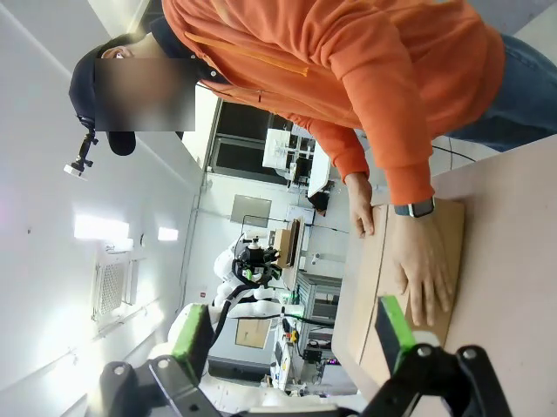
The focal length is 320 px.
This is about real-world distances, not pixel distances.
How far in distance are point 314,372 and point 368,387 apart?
1.950m

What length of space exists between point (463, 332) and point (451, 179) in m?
0.298

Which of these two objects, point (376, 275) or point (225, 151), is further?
point (225, 151)

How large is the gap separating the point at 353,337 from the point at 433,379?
2.123ft

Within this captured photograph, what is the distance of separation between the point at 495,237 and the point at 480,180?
112 mm

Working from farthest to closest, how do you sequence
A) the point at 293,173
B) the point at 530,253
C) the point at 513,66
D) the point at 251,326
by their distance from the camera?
the point at 293,173 → the point at 251,326 → the point at 513,66 → the point at 530,253

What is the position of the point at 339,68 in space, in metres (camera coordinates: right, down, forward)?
(0.085, -0.197, 0.406)

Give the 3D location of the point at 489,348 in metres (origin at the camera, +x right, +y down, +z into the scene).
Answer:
(0.315, 0.207, 0.363)

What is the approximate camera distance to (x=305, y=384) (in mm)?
2256

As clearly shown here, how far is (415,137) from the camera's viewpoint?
0.393 m

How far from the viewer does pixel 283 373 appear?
2242mm

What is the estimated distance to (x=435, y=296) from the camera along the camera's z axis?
466mm

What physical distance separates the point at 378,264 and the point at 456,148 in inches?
67.52

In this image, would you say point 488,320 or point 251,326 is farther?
point 251,326

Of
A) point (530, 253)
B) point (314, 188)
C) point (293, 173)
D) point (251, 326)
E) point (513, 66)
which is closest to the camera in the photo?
point (530, 253)

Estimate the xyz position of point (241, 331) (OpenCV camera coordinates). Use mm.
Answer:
(-374, 1246, 3023)

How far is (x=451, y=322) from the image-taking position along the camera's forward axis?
1.542 feet

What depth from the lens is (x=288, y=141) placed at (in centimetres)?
505.0

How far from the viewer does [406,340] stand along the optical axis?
103 mm

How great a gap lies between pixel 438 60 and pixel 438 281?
1.238 feet

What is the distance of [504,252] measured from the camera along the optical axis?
38.4 centimetres

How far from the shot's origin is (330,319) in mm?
2458

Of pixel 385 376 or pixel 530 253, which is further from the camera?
pixel 385 376
